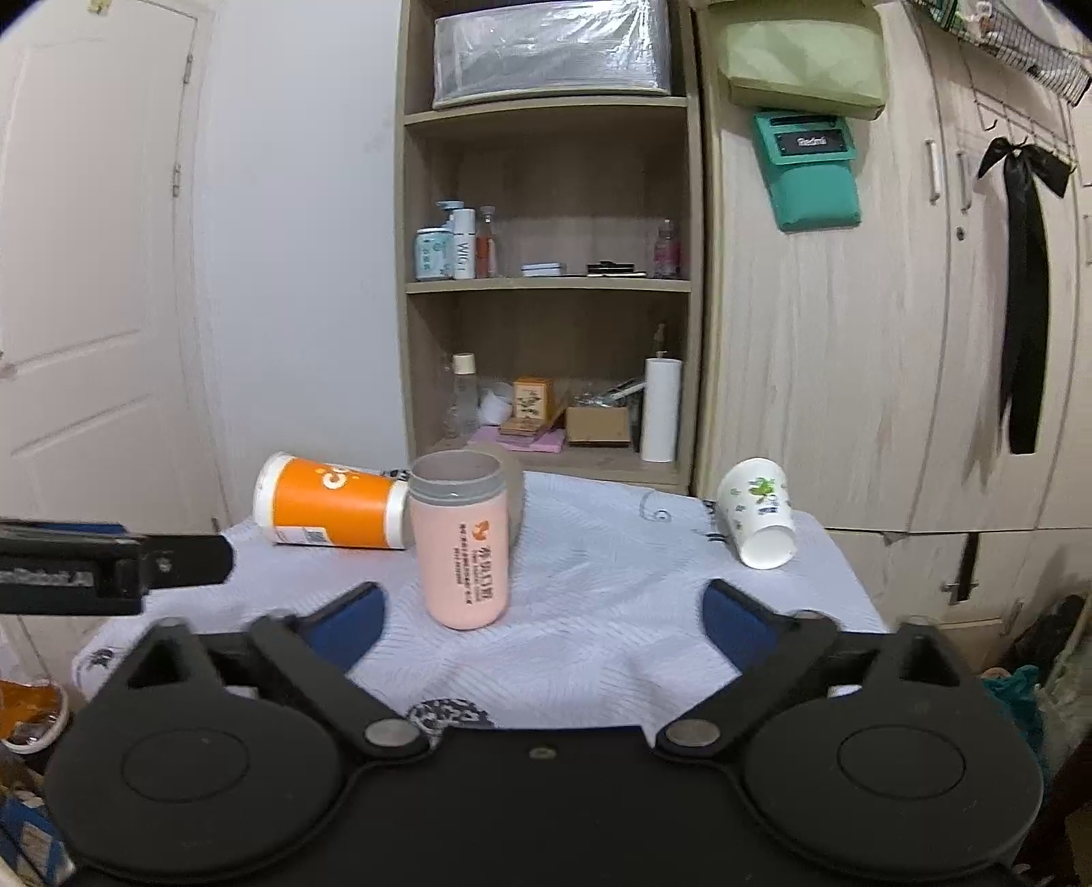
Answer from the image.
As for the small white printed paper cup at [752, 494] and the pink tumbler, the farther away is the small white printed paper cup.
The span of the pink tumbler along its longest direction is 5 inches.
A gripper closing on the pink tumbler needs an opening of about 2 inches.
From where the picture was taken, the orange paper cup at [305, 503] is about 16 inches away.
